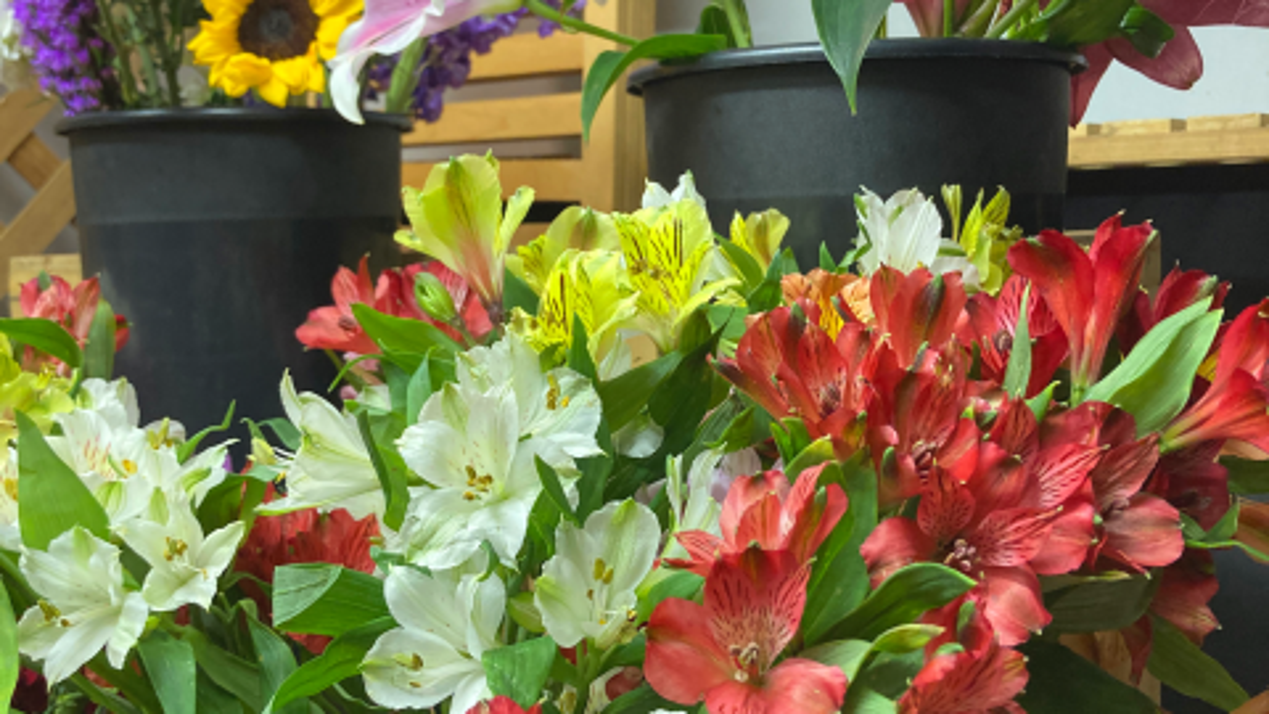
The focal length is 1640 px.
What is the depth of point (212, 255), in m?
1.225
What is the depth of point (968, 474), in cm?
55.6
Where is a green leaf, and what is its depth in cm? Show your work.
Pixel: (842, 556)
Opposite edges: (818, 641), (865, 458)
Span in the image = √((865 − 818)² + (641 − 458)²) = 189 px
True span ≈ 6.3 cm
Distance from the camera = focal length × true span ÷ span in the image = 1640 × 6.3 ÷ 189 = 54.7 cm
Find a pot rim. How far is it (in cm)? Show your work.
Pixel: (876, 54)
Opposite edges: (633, 75), (1077, 54)
Span in the image = √((1077 − 633)² + (75 − 54)²) = 444 px
True span ≈ 23.1 cm
Distance from the camera = focal length × true span ÷ span in the image = 1640 × 23.1 ÷ 444 = 85.3 cm
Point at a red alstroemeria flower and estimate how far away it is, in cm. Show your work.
Pixel: (974, 543)
Opposite edges: (886, 519), (1050, 617)
Span in the image = √((1050 − 886)² + (617 − 519)²) = 191 px
True span ≈ 6.5 cm
Distance from the camera = focal length × true span ÷ span in the image = 1640 × 6.5 ÷ 191 = 55.8 cm
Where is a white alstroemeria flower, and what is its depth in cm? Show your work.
Pixel: (469, 477)
Opposite edges: (461, 561), (477, 390)
Span in the image = √((477 − 461)² + (561 − 390)²) = 172 px
True span ≈ 6.0 cm
Distance from the camera = focal length × true span ÷ span in the image = 1640 × 6.0 ÷ 172 = 57.2 cm
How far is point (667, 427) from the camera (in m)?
0.649
